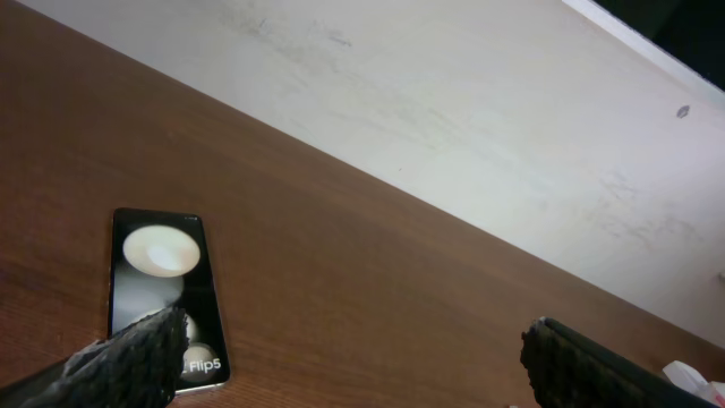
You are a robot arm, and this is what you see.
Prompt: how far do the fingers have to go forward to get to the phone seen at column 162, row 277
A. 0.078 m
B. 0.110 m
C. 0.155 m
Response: C

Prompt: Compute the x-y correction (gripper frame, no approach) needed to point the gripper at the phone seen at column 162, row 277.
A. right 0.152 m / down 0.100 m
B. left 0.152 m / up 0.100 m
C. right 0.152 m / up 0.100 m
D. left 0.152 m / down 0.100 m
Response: D

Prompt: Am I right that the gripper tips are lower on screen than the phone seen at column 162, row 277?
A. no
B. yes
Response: B

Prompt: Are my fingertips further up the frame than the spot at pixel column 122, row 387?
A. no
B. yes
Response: B

